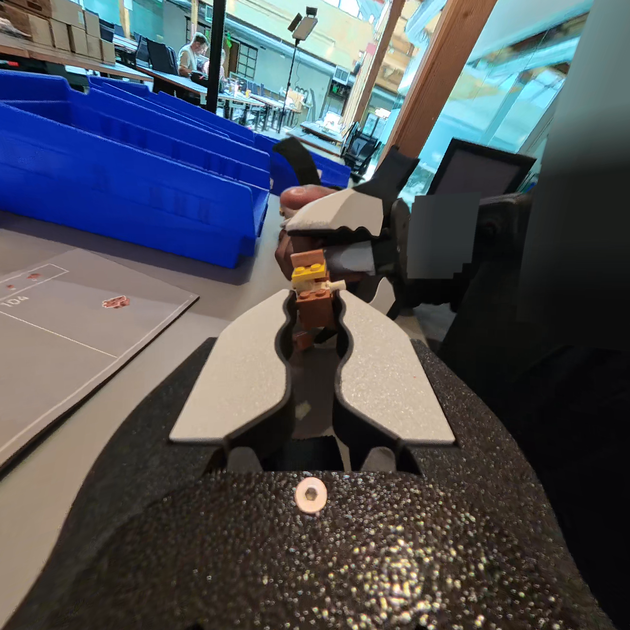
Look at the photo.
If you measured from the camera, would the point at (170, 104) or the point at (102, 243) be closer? point at (102, 243)
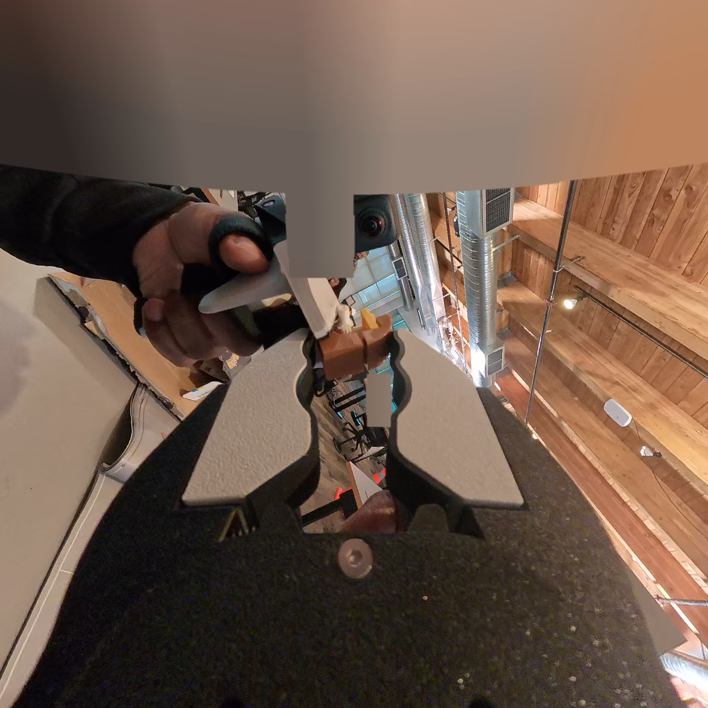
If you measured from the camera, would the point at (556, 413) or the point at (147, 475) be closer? point at (147, 475)
